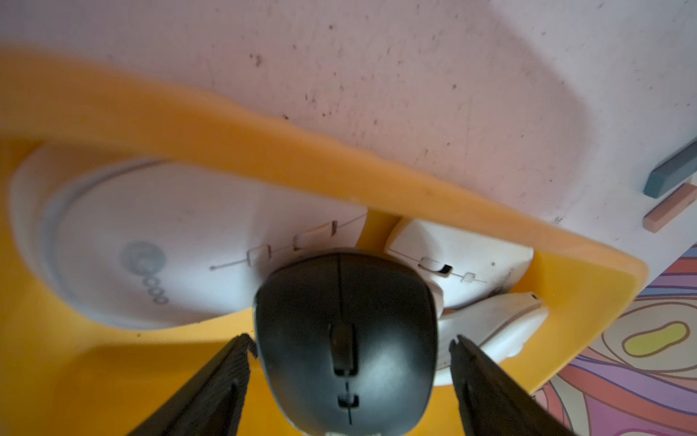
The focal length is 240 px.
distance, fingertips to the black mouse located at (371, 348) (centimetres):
2.3
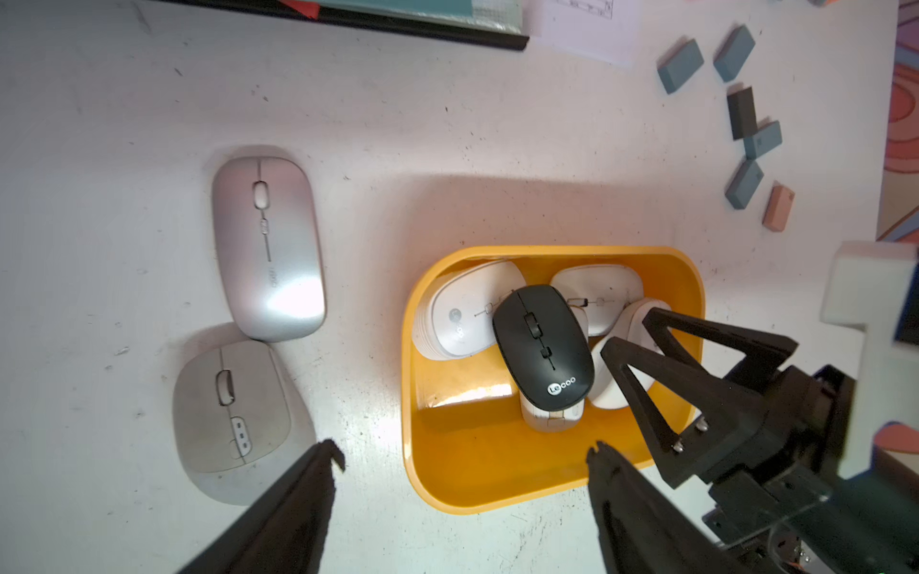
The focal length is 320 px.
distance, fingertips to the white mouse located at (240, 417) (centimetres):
16.4
